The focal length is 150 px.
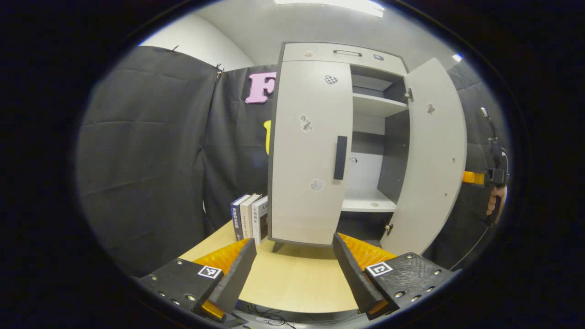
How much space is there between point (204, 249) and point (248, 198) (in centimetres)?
44.0

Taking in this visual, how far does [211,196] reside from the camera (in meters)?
1.13

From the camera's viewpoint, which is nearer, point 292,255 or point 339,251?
point 339,251

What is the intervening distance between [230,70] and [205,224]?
188.6cm

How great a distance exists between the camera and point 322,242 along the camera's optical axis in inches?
22.38

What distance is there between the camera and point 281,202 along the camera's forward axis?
56.0 centimetres

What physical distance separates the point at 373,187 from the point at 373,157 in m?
0.21

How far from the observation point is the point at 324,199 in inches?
20.80

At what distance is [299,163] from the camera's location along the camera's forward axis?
520mm

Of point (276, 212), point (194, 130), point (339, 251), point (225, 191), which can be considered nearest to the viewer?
point (339, 251)

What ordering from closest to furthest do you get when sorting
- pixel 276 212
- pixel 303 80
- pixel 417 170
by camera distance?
pixel 417 170, pixel 303 80, pixel 276 212

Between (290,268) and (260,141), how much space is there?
969 millimetres

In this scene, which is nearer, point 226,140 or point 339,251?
point 339,251

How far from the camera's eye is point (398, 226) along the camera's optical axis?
41.4cm

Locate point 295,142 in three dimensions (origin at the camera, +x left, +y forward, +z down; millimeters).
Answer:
(-12, 509, -95)

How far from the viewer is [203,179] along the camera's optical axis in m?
1.06

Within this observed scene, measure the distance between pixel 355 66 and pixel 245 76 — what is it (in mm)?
1022

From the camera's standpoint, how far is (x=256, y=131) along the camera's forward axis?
3.546 ft

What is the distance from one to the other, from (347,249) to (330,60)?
0.66 metres

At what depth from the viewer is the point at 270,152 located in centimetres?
53.2

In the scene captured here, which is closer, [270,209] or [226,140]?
[270,209]

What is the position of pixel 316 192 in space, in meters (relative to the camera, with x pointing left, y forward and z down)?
(-0.092, 0.529, 0.111)

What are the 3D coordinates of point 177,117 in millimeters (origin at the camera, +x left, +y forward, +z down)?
(830, 762, -406)
